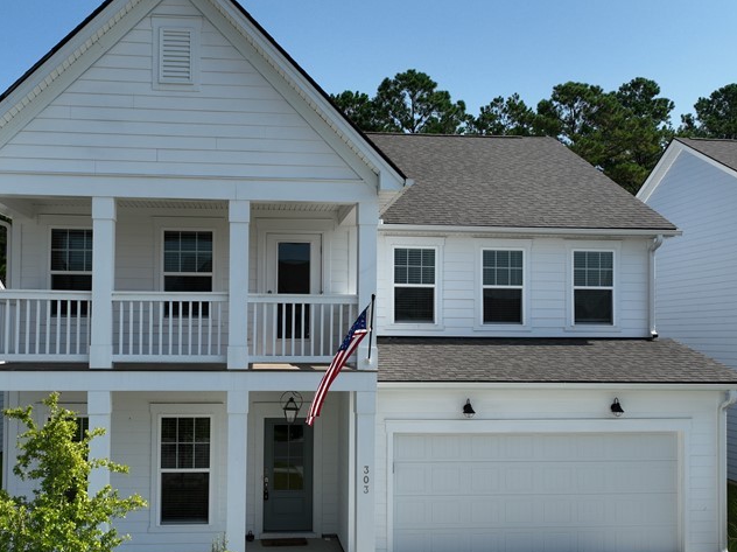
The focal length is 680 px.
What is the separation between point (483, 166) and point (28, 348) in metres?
10.3

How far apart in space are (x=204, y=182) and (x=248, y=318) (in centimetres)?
306

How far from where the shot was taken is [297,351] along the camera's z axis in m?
11.8

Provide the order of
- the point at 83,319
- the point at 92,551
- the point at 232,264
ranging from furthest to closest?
1. the point at 83,319
2. the point at 232,264
3. the point at 92,551

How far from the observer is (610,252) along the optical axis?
13.9 m

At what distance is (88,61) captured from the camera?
978 centimetres

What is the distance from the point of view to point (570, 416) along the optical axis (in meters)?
11.7

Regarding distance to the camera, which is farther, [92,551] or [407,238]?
[407,238]

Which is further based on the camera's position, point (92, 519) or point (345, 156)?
point (345, 156)

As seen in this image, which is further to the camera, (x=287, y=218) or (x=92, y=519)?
(x=287, y=218)

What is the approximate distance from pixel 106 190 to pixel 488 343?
726cm

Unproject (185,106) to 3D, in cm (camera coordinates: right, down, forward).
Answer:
(-266, -245, 996)

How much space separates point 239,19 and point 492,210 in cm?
614

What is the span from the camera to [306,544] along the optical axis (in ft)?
39.7

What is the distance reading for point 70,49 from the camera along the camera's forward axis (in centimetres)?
964

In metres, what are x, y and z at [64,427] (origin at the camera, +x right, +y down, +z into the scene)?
(-2.64, 1.32, 5.74)

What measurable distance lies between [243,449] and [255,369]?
1.43 meters

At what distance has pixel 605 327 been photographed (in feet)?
45.1

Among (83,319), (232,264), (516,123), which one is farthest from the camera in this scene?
(516,123)

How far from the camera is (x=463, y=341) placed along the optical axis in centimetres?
1298

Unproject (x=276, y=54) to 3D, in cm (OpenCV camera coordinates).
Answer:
(-133, -318, 998)

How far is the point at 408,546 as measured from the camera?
11.3 m

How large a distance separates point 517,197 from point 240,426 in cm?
779
